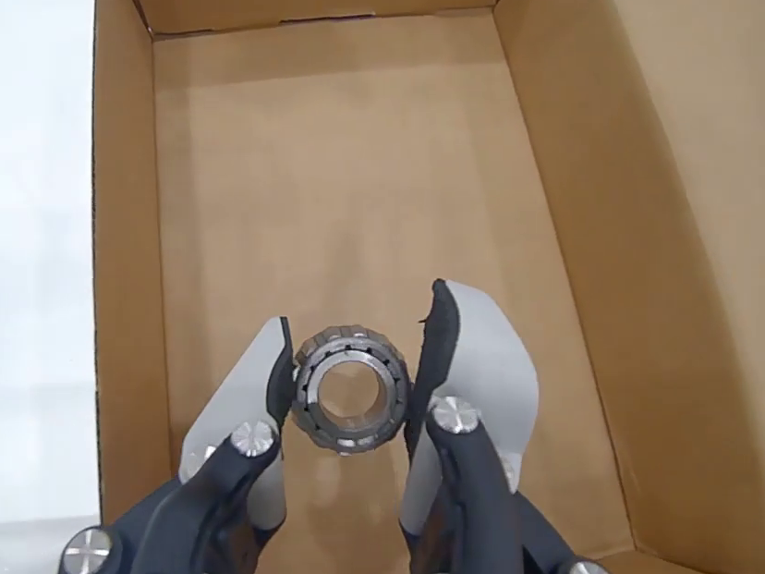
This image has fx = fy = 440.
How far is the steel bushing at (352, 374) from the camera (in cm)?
12.1
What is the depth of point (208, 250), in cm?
21.4
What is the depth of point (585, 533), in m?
0.189
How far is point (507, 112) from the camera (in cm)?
23.5
